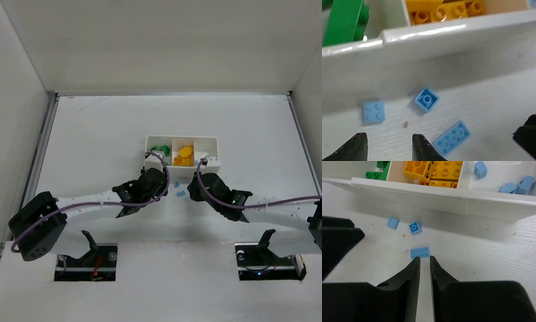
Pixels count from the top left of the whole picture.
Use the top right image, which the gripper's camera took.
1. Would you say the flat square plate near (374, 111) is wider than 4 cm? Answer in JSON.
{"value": false}
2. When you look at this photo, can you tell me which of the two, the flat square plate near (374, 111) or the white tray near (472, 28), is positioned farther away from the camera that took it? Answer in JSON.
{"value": "flat square plate"}
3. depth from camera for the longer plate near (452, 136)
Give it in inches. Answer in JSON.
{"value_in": 9.1}
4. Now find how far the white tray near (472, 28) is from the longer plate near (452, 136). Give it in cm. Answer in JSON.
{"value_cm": 11.1}
